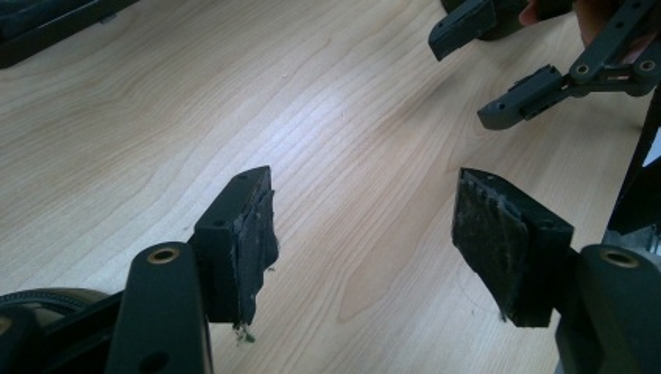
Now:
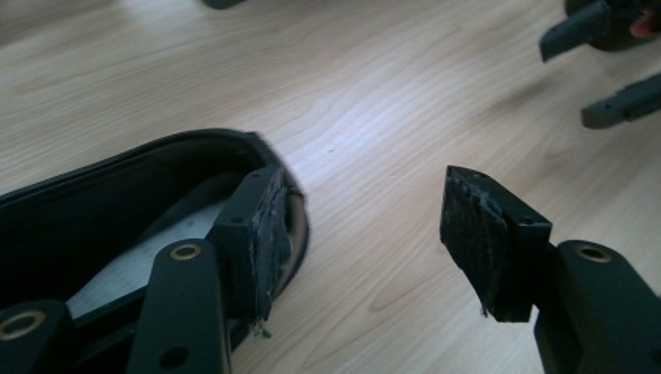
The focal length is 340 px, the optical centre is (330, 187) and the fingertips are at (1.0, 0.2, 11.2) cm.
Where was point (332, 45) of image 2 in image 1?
[172, 90]
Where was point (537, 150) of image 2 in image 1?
[438, 162]
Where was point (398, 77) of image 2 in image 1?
[262, 113]
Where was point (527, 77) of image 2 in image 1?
[420, 79]
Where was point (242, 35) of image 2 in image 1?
[42, 98]
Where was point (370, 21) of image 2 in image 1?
[218, 50]
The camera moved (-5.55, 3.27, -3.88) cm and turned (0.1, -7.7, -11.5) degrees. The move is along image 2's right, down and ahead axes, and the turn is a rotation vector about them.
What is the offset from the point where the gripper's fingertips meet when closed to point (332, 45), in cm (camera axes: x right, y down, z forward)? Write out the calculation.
In image 1: (172, 90)
Lens distortion: small
Without the rotation = (172, 90) rotated by (-0.1, 7.7, 11.5) degrees = (245, 71)
Parallax in x = 245 − 332 = -87 px
Pixels from centre = 245 − 330 = -85 px
Depth = (focal length × move right − pixels from centre × move ahead) ÷ parallax = (340 × (-5.55) − (-85) × (-3.88)) ÷ (-87) = (-1887 − 329.8) ÷ (-87) = -2216.8 ÷ (-87) = 25.5 cm
Right of the camera = (x − centre x) × depth ÷ focal length = (332 − 330) × 25.5 ÷ 340 = 0.1 cm
Down from the camera = (y − centre y) × depth ÷ focal length = (45 − 187) × 25.5 ÷ 340 = -10.7 cm
Offset = (right, down, depth) − fingertips = (0.1, -10.7, 25.5) − (1.0, 0.2, 11.2) = (-0.9, -10.9, 14.3) cm
If I closed now, would that point be between the fingertips? no
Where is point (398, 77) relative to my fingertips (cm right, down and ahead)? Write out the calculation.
In image 1: (262, 113)
Lens distortion: small
Without the rotation = (262, 113) rotated by (-0.1, 7.7, 11.5) degrees = (324, 107)
Parallax in x = 324 − 398 = -74 px
Pixels from centre = 324 − 330 = -6 px
Depth = (focal length × move right − pixels from centre × move ahead) ÷ parallax = (340 × (-5.55) − (-6) × (-3.88)) ÷ (-74) = (-1887 − 23.28) ÷ (-74) = -1910.28 ÷ (-74) = 25.8 cm
Right of the camera = (x − centre x) × depth ÷ focal length = (398 − 330) × 25.8 ÷ 340 = 5.2 cm
Down from the camera = (y − centre y) × depth ÷ focal length = (77 − 187) × 25.8 ÷ 340 = -8.3 cm
Offset = (right, down, depth) − fingertips = (5.2, -8.3, 25.8) − (1.0, 0.2, 11.2) = (4.2, -8.5, 14.6) cm
If I closed now, would that point be between the fingertips? no
